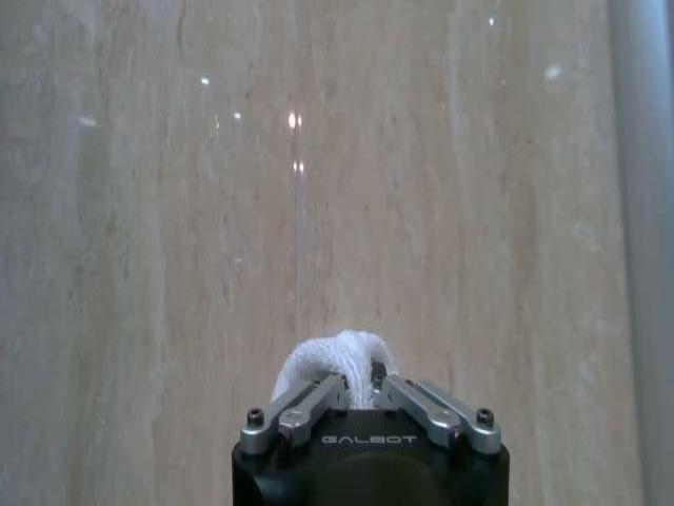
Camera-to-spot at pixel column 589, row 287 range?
It's roughly 25.7cm from the lens.
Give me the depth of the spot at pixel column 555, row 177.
The camera is 26.3cm from the spot at pixel column 555, row 177.
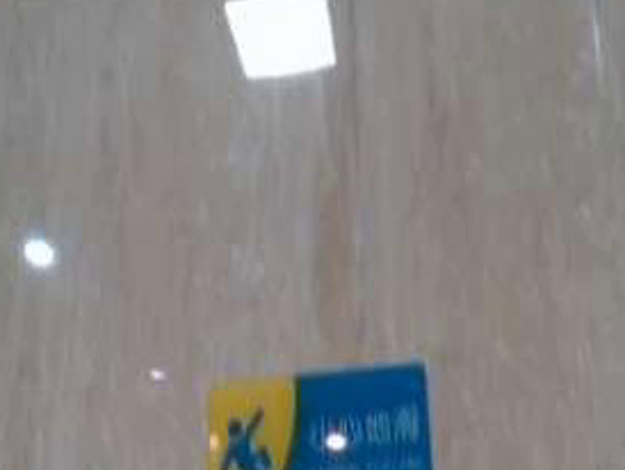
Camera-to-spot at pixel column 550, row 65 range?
It's roughly 43.7cm from the lens.
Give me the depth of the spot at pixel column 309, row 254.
The camera is 42.2cm from the spot at pixel column 309, row 254.
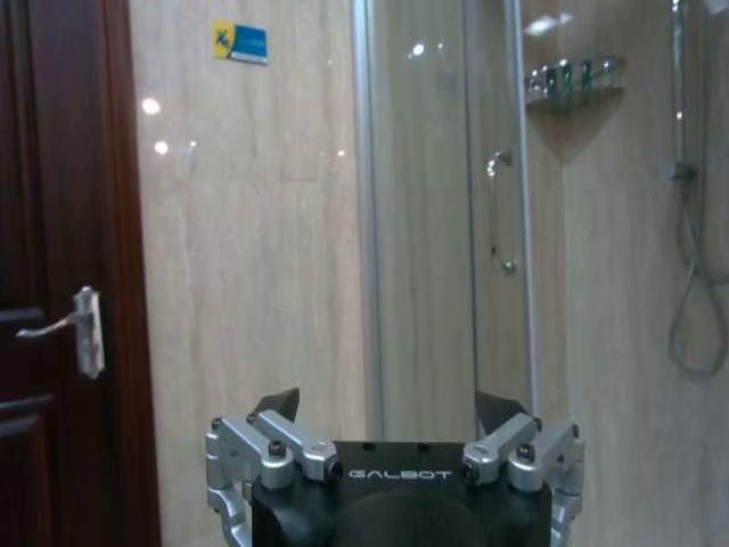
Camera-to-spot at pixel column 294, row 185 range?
It's roughly 91.6cm from the lens.
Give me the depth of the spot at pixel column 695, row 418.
The camera is 104.8cm from the spot at pixel column 695, row 418.
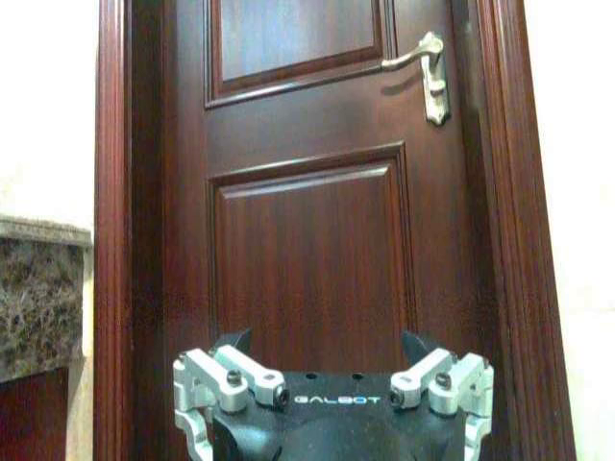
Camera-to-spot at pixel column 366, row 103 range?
It's roughly 66.4cm from the lens.
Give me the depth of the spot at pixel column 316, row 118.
The camera is 68.6cm from the spot at pixel column 316, row 118.
